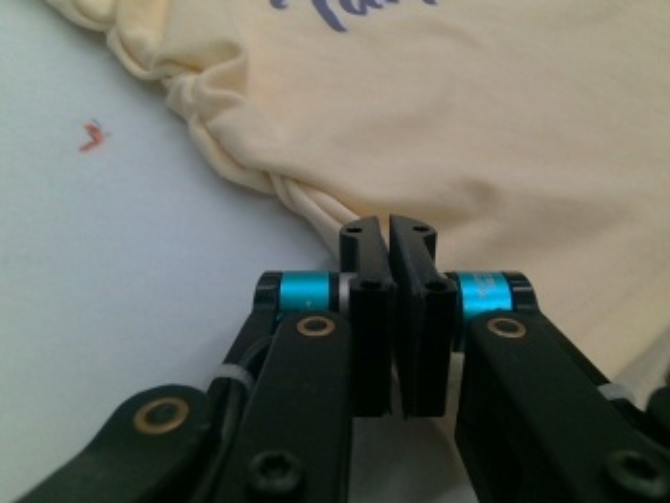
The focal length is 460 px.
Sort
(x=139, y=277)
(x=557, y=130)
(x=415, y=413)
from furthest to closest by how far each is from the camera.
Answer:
1. (x=557, y=130)
2. (x=139, y=277)
3. (x=415, y=413)

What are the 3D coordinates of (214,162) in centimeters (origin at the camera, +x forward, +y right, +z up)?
(11.9, -3.1, 2.3)

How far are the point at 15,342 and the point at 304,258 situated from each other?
6.5cm

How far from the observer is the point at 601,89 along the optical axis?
0.173 metres

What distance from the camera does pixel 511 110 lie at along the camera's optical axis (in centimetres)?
16.0

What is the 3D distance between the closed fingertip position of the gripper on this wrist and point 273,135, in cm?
4.4

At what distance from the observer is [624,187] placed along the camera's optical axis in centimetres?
14.2

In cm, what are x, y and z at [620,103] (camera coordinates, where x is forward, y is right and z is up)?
(17.0, 10.9, 5.6)

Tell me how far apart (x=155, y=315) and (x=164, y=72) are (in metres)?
0.075

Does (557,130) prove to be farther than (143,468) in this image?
Yes

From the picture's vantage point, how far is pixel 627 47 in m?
0.189

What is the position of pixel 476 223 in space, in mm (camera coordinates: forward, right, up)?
(122, 38, 8)

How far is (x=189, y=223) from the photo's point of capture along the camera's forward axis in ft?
0.396

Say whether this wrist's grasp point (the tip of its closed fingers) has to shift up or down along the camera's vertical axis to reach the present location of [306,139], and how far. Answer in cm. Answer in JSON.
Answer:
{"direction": "up", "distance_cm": 3.2}

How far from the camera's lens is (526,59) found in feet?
0.579

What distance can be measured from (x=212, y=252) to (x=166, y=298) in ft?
0.054

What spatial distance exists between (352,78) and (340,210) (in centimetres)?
6.6

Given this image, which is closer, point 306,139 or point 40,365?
point 40,365

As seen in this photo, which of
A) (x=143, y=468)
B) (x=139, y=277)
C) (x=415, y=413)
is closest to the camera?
(x=143, y=468)

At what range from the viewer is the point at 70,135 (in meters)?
0.134

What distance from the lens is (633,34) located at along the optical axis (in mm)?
194

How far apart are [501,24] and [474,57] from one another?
28 millimetres

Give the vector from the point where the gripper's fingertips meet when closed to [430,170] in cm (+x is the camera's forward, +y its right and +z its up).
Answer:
(1.5, 1.5, 2.5)

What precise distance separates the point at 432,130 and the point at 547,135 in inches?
1.76

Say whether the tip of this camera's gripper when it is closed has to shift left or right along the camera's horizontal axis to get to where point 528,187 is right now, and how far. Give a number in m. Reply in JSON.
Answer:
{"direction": "right", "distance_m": 0.043}

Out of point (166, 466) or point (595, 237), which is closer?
point (166, 466)

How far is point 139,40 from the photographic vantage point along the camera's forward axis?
0.457 feet
